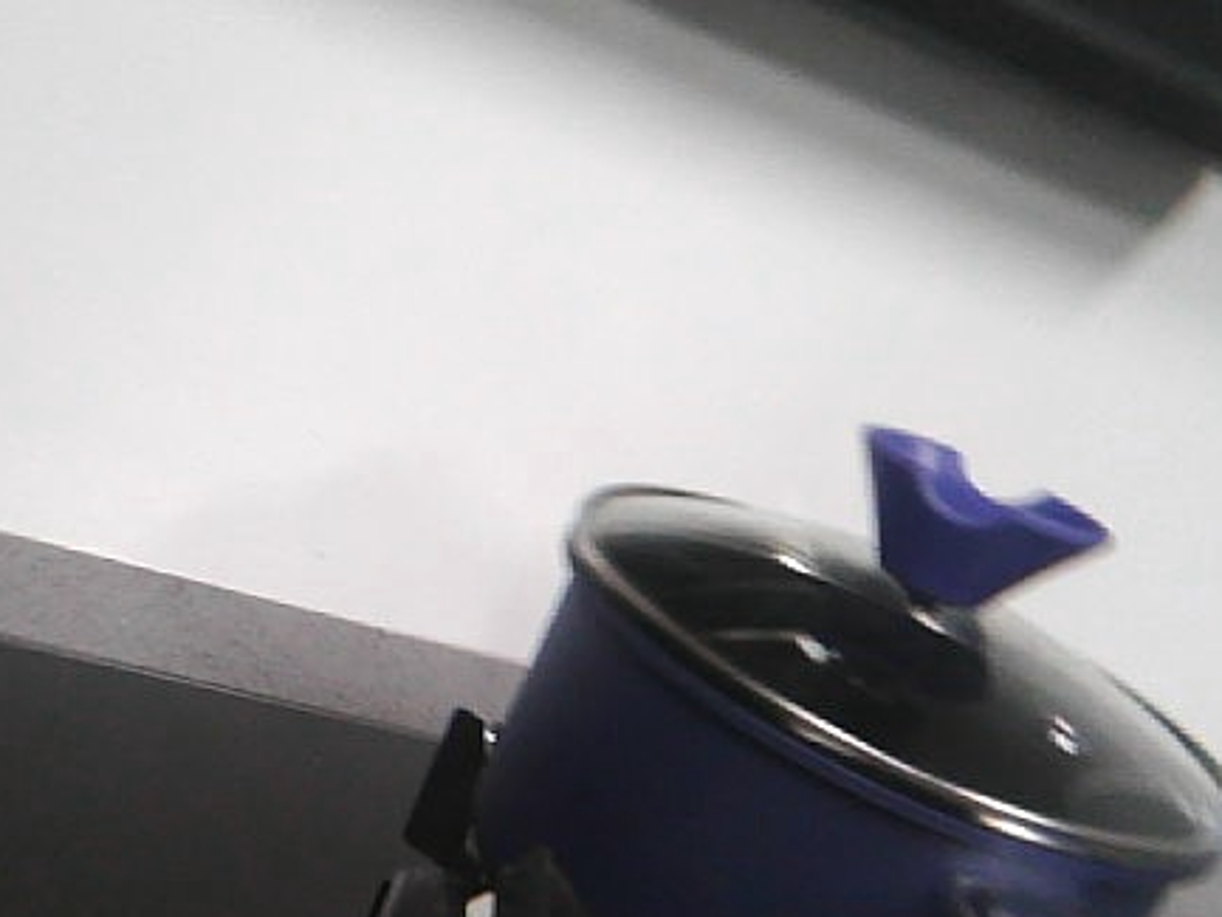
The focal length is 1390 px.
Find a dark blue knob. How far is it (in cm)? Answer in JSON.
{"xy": [955, 545], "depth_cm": 31.0}
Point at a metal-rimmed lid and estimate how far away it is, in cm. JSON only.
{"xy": [963, 709], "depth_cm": 30.6}
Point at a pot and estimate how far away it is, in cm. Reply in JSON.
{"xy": [867, 830], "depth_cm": 27.2}
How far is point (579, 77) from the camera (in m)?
0.53
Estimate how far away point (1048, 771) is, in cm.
29.2
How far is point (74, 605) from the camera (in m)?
0.53
